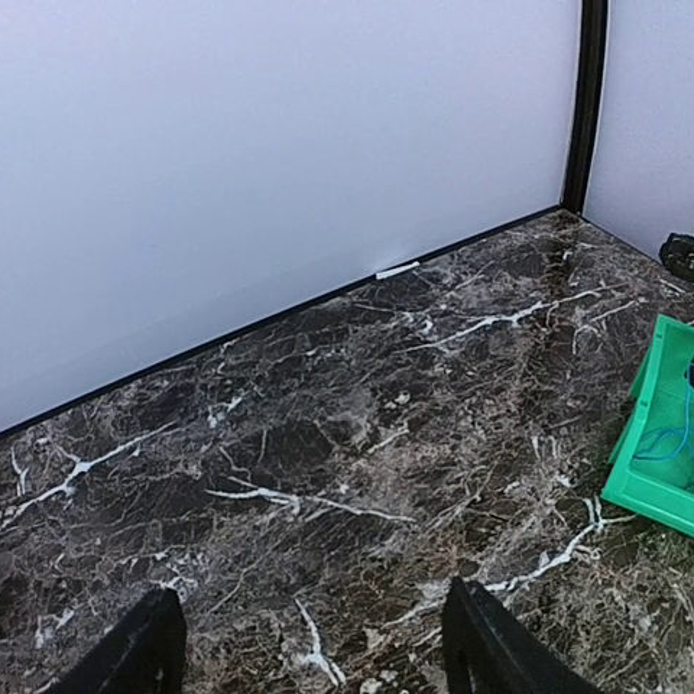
Input: How far is the green three-compartment plastic bin located at x=693, y=459 beyond where the jaws currently end, along the gripper axis? I need it in cm. Leave out the unit.
Output: 21.4
Input: Relative to the TCP, is the green three-compartment plastic bin located at x=693, y=459 off to the right? Yes or no?
Output: Yes.
